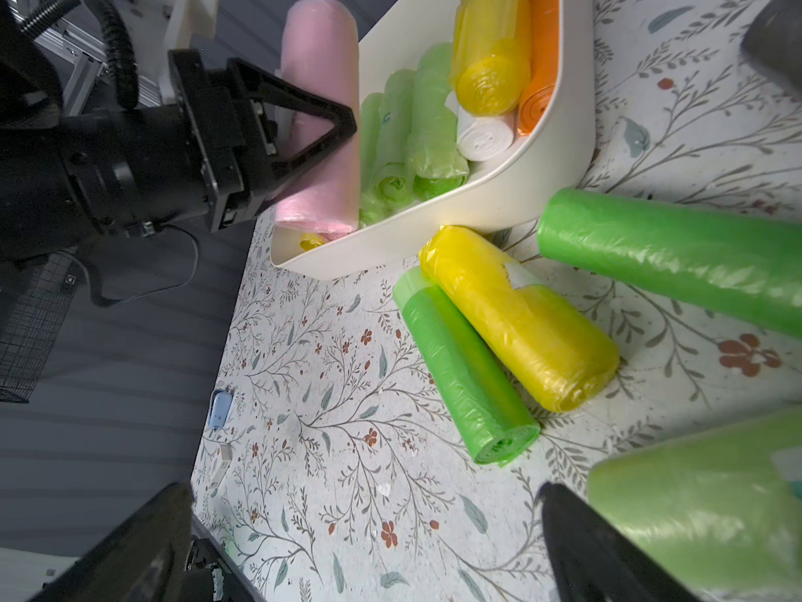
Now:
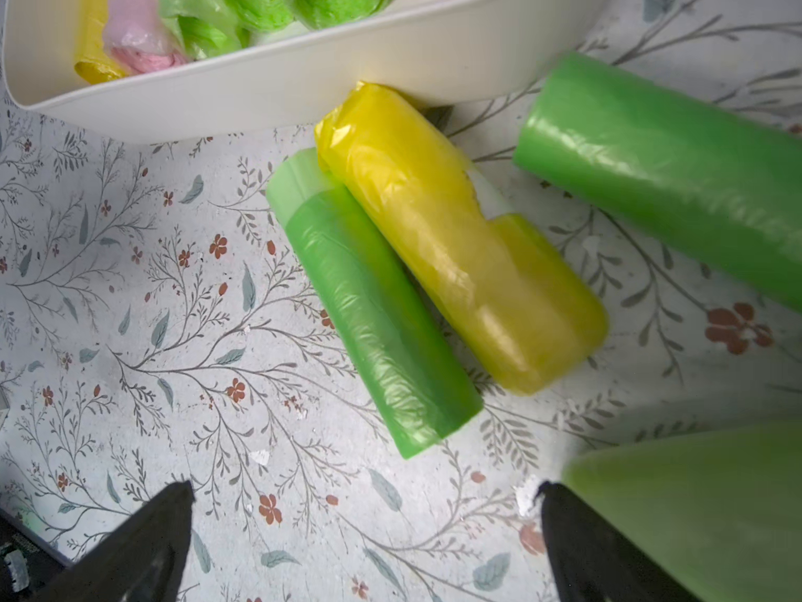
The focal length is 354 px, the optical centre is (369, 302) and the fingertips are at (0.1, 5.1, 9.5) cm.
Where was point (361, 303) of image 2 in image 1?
[443, 351]
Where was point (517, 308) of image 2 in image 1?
[537, 339]
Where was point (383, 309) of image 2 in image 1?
[458, 355]
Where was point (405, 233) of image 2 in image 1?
[467, 304]
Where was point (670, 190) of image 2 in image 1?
[628, 255]
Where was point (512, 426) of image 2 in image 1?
[571, 452]
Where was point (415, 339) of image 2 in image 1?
[481, 376]
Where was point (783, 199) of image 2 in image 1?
[698, 248]
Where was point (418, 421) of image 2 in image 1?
[478, 425]
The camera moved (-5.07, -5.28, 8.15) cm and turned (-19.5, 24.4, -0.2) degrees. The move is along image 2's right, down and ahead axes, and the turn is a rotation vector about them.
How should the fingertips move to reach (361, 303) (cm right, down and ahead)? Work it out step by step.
Match in image 1: (443, 351)
Lens distortion: small
Corrected for the turn = (443, 351) rotated by (19.5, -24.4, 0.2) degrees = (288, 227)
Parallax in y = 227 - 303 = -76 px
Pixels from centre = 227 - 302 = -75 px
Depth = (focal length × move down - pixels from centre × move ahead) / parallax = (354 × (-5.28) - (-75) × 8.15) / (-76) = (-1869.12 - (-611.25)) / (-76) = -1257.87 / (-76) = 16.6 cm
Right of the camera = (x - centre x) × depth / focal length = (361 - 369) × 16.6 / 354 = -0.4 cm
Down from the camera = (y - centre y) × depth / focal length = (303 - 302) × 16.6 / 354 = 0.0 cm
From the fingertips = (right, down, depth) - fingertips = (-0.4, 0.0, 16.6) - (0.1, 5.1, 9.5) = (-0.5, -5.1, 7.1) cm
If I closed now, would that point be between the fingertips? no
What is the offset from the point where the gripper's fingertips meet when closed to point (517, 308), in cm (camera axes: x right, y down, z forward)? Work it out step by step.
Match in image 1: (537, 339)
Lens distortion: small
Corrected for the turn = (537, 339) rotated by (19.5, -24.4, 0.2) degrees = (376, 218)
Parallax in x = 376 - 517 = -141 px
Pixels from centre = 376 - 369 = 7 px
Depth = (focal length × move right - pixels from centre × move ahead) / parallax = (354 × (-5.07) - 7 × 8.15) / (-141) = (-1794.78 - 57.05) / (-141) = -1851.83 / (-141) = 13.1 cm
Right of the camera = (x - centre x) × depth / focal length = (517 - 369) × 13.1 / 354 = 5.5 cm
Down from the camera = (y - centre y) × depth / focal length = (308 - 302) × 13.1 / 354 = 0.2 cm
From the fingertips = (right, down, depth) - fingertips = (5.5, 0.2, 13.1) - (0.1, 5.1, 9.5) = (5.4, -4.9, 3.6) cm
If I closed now, would that point be between the fingertips? no
